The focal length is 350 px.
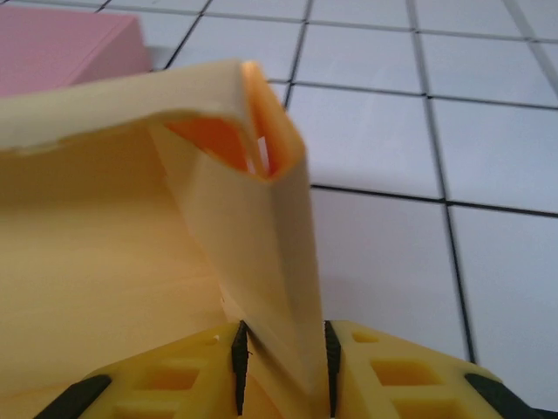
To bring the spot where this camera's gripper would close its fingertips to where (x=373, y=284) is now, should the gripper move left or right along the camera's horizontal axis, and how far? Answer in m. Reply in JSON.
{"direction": "right", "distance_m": 0.042}

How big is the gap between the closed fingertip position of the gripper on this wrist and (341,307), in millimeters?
67

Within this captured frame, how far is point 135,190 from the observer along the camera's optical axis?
0.358 feet

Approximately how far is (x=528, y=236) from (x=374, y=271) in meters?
0.09

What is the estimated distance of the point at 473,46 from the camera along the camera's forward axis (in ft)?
0.96

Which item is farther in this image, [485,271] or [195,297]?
[485,271]

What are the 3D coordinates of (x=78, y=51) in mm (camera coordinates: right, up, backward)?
(-120, 97, -204)

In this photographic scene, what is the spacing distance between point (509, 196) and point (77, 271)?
0.709 ft

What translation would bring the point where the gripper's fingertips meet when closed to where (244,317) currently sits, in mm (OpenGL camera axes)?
(-12, 3, -9)

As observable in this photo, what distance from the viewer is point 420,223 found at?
18.2cm

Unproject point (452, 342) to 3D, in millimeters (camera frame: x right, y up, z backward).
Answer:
(74, -55, -145)

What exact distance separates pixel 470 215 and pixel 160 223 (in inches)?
6.26

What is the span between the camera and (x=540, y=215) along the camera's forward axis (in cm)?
18.5

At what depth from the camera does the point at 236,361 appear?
0.08 metres

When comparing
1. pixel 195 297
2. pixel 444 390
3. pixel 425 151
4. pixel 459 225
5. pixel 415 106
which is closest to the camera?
pixel 444 390

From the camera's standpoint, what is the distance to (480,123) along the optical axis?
23.1 cm

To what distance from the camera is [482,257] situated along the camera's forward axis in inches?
6.67

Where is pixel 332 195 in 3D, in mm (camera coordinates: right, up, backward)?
(30, 10, -193)

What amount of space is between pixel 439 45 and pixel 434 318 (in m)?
0.25

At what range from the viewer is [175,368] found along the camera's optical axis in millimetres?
71

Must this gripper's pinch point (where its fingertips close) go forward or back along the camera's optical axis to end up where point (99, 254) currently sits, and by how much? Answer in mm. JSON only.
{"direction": "forward", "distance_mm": 25}

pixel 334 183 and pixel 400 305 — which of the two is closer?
pixel 400 305

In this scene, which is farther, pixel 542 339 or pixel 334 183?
pixel 334 183

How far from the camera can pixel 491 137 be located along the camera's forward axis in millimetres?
223

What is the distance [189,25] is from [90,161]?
0.26 m

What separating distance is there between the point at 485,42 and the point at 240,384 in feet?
1.13

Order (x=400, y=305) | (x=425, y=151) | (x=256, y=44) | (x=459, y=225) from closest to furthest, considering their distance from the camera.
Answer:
(x=400, y=305) < (x=459, y=225) < (x=425, y=151) < (x=256, y=44)
